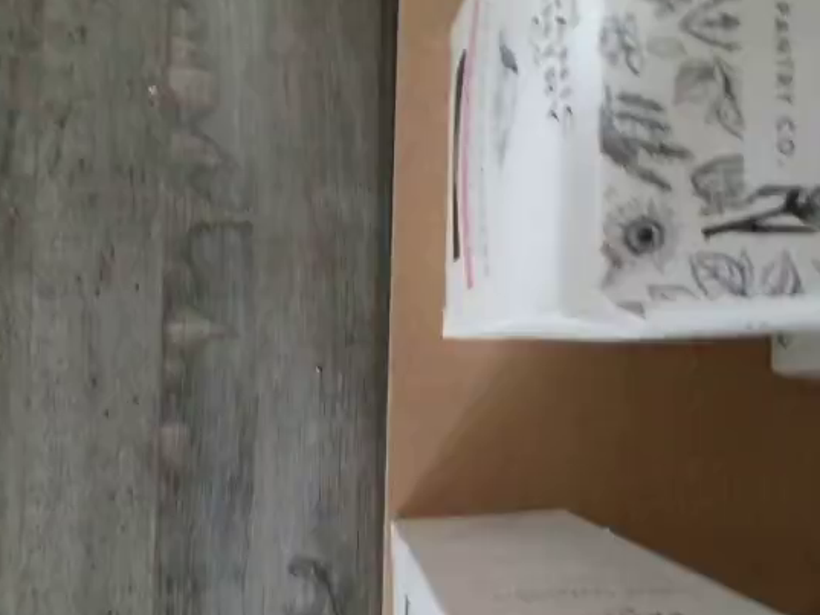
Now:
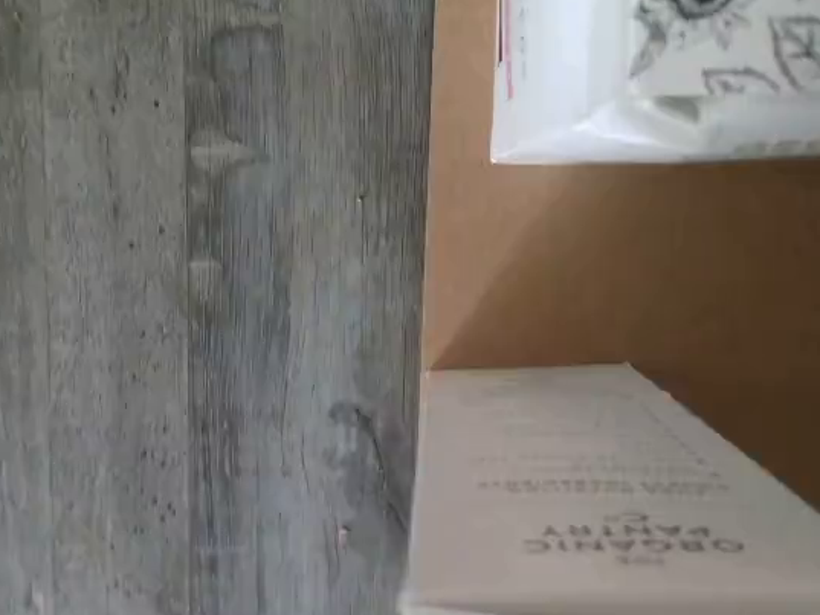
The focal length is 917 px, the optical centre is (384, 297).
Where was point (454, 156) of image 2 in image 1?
[411, 333]
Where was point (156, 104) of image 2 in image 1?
[137, 288]
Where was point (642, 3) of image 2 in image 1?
[605, 243]
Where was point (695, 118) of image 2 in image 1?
[642, 315]
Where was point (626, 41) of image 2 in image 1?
[595, 267]
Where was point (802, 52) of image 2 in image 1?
[711, 275]
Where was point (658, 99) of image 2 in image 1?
[619, 303]
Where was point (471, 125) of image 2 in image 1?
[425, 308]
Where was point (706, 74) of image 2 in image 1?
[649, 288]
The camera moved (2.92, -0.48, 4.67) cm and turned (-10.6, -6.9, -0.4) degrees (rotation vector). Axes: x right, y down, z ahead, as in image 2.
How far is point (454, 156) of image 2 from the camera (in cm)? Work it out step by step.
Same point in image 1: (411, 333)
Lens distortion: small
Without the rotation = (411, 333) rotated by (10.6, 6.9, 0.4) degrees = (524, 162)
Disparity in x = 524 - 454 = 70 px
Pixels from centre = 524 - 384 = 140 px
Depth = (focal length · move right - pixels from centre · move ahead) / disparity = (917 · 2.92 - 140 · 4.67) / 70 = (2677.64 - 653.8) / 70 = 2023.84 / 70 = 28.9 cm
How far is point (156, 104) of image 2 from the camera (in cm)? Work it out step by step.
Same point in image 1: (137, 288)
Lens distortion: small
Without the rotation = (137, 288) rotated by (10.6, 6.9, 0.4) degrees = (250, 117)
Disparity in x = 250 - 156 = 94 px
Pixels from centre = 250 - 384 = -134 px
Depth = (focal length · move right - pixels from centre · move ahead) / disparity = (917 · 2.92 - (-134) · 4.67) / 94 = (2677.64 - (-625.78)) / 94 = 3303.42 / 94 = 35.1 cm
